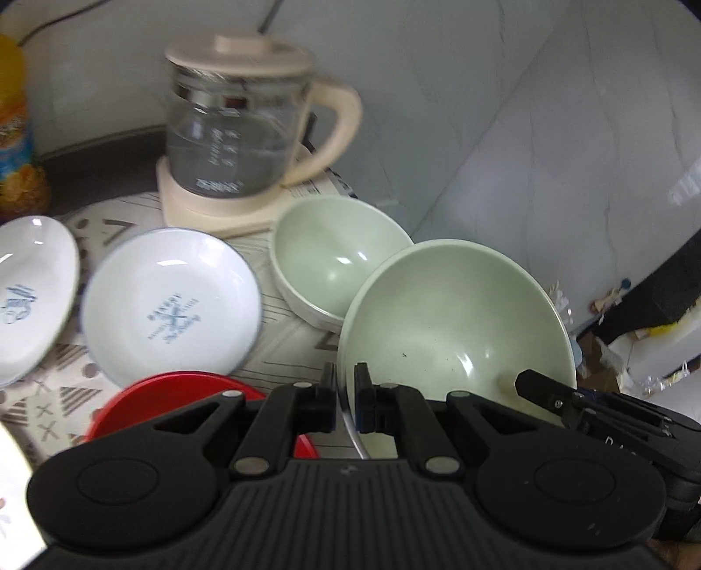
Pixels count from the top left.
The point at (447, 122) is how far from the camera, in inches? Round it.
about 27 inches
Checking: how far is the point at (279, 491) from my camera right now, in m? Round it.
about 0.05 meters
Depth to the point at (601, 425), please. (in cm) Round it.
about 12 centimeters
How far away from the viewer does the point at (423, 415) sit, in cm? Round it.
about 8 centimeters
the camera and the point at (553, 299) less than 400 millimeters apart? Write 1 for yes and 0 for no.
0
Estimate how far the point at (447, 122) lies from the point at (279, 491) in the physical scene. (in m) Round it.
about 0.83 meters
